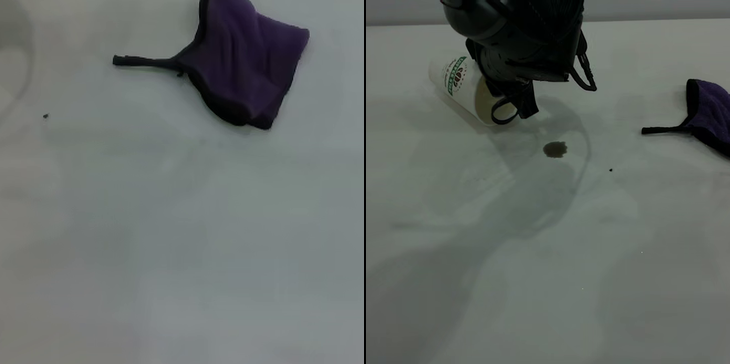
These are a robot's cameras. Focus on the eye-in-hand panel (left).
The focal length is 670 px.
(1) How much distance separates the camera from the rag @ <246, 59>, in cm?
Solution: Close to 60.7 cm.
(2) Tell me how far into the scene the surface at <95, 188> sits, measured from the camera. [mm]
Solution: Approximately 556 mm.
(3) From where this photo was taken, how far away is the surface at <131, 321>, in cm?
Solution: Around 49.5 cm.
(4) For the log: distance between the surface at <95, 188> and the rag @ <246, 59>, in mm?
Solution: About 181 mm, straight-line.
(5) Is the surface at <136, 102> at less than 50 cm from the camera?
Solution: No
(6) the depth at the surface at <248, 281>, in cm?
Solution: It's roughly 50.6 cm from the lens.
